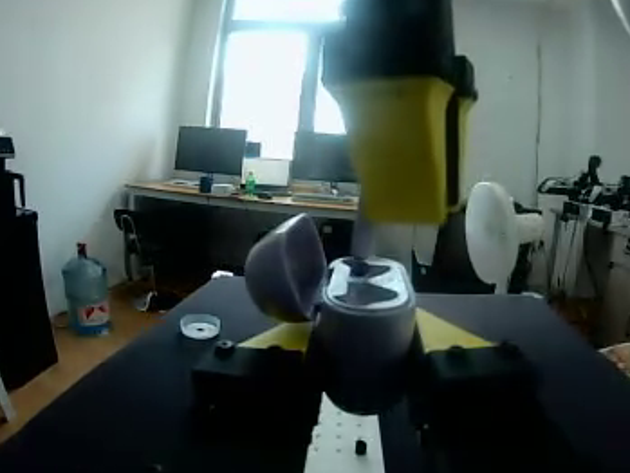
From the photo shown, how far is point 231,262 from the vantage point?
9.098 ft

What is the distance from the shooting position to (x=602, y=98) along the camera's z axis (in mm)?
2090

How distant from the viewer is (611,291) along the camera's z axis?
1538 millimetres

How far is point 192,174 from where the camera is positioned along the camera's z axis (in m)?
2.77

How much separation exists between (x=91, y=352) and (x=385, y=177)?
1.97 m

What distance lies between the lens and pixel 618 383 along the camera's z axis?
0.35m

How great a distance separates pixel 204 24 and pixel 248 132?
1.05 meters

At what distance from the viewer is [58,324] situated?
1.75 meters

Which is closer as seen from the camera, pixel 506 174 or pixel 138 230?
pixel 138 230

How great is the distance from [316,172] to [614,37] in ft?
7.94

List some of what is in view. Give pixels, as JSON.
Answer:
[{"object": "case", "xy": [367, 307]}]

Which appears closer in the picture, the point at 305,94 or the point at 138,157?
the point at 138,157

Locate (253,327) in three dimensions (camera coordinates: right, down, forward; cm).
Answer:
(-9.6, 14.3, 57.5)

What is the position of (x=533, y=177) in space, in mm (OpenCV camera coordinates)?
(1712, -414, 2614)

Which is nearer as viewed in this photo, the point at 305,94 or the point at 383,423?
the point at 383,423

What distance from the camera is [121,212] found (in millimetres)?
1928

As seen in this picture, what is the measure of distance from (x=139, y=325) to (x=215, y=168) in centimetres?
126.9

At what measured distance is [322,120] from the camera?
277.7cm
